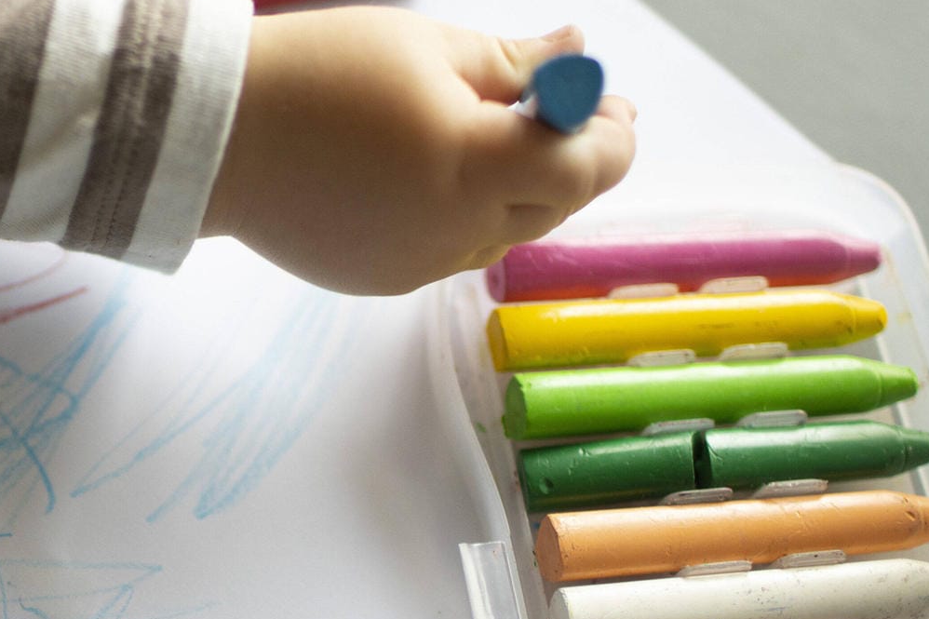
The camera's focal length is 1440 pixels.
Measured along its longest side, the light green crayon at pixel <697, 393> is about 0.089 m.
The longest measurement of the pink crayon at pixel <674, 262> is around 0.088 m.
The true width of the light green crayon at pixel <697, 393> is 0.011 m.
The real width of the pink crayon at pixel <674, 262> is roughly 0.012 m.
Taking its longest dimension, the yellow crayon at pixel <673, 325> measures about 0.087 m.
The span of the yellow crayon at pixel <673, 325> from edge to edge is 0.011 m.
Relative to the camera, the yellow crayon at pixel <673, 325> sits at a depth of 0.316 m.
